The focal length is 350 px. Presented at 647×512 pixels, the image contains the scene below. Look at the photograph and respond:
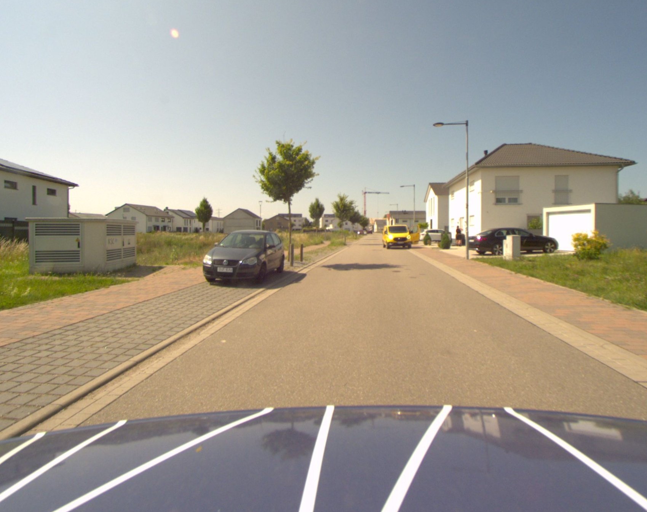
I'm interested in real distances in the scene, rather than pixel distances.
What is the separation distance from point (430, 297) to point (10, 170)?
34.4 m

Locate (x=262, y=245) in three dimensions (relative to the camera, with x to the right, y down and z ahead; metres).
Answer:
(-1.98, -0.35, 11.44)

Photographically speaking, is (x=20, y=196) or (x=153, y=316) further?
(x=20, y=196)

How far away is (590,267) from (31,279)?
18.0 m

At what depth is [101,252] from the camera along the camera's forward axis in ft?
35.1

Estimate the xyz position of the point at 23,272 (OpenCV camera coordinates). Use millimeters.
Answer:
(-9538, 509, 11355)

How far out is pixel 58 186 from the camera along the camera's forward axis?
1366 inches

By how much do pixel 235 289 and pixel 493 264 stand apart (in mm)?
9806

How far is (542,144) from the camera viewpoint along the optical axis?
27.2m

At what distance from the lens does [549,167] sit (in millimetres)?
23124

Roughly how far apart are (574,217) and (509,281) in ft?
39.0

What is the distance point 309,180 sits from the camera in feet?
50.4

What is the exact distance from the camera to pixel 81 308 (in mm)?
7212

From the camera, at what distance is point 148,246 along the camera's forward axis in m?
34.4

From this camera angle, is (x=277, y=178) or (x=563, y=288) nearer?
(x=563, y=288)

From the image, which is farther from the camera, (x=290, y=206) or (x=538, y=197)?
(x=538, y=197)

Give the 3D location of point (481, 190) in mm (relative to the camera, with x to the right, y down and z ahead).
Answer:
(11262, -4641, 24120)

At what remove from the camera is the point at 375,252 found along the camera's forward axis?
24401mm

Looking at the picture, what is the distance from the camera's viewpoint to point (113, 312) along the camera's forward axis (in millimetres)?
6954

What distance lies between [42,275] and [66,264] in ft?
2.33

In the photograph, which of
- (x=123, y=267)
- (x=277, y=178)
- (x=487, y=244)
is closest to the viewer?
(x=123, y=267)

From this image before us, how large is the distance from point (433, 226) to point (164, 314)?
40675 mm

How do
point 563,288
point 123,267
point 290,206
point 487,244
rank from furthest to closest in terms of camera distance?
point 487,244 → point 290,206 → point 123,267 → point 563,288
